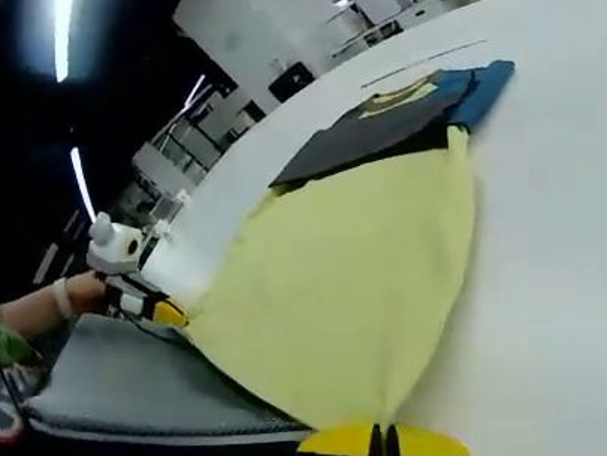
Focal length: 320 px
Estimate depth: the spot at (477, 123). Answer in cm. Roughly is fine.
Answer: 23 cm
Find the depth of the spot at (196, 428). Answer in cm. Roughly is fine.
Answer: 16 cm
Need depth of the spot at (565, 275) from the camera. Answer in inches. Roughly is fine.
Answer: 4 in
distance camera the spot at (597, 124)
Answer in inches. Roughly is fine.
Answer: 5 in
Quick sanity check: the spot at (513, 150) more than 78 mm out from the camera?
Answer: Yes
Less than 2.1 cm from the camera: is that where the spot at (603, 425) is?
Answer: No
